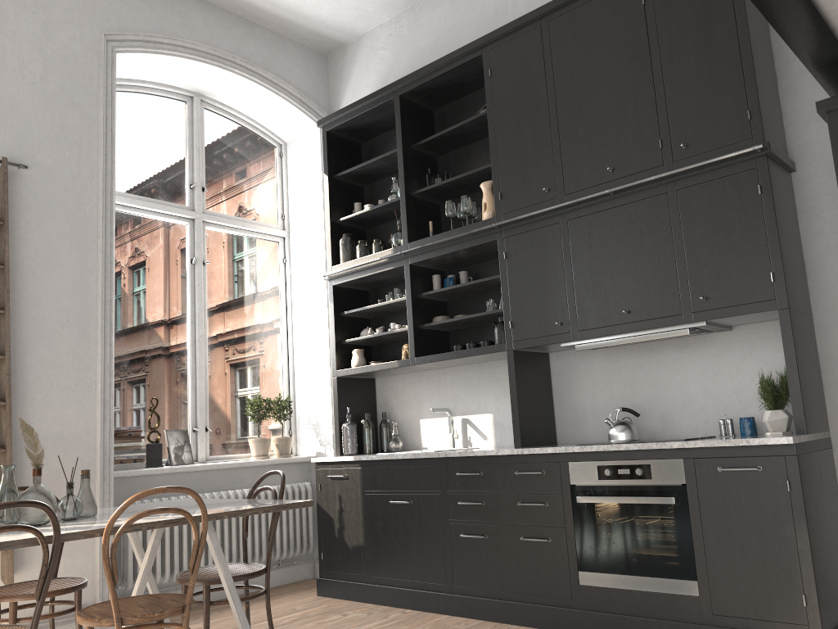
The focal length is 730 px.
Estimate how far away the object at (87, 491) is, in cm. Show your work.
Endpoints: (83, 469), (89, 517)
Real size ~ 22.0 cm
Size in the image = sqrt((89 - 83)**2 + (517 - 469)**2) = 48 px
Distance from the camera = focal length * real size / size in the image = 730 * 22.0 / 48 = 334.6 cm
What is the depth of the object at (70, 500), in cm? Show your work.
Endpoints: (60, 457), (60, 520)
Real size ~ 27.9 cm
Size in the image = 520 - 457 = 63 px
Distance from the camera = focal length * real size / size in the image = 730 * 27.9 / 63 = 323.3 cm
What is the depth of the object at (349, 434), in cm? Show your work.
Endpoints: (348, 407), (350, 455)
Real size ~ 35.5 cm
Size in the image = sqrt((350 - 348)**2 + (455 - 407)**2) = 48 px
Distance from the camera = focal length * real size / size in the image = 730 * 35.5 / 48 = 539.9 cm
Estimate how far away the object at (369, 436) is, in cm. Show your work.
Endpoints: (367, 412), (370, 454)
Real size ~ 31.0 cm
Size in the image = sqrt((370 - 367)**2 + (454 - 412)**2) = 42 px
Distance from the camera = focal length * real size / size in the image = 730 * 31.0 / 42 = 538.8 cm
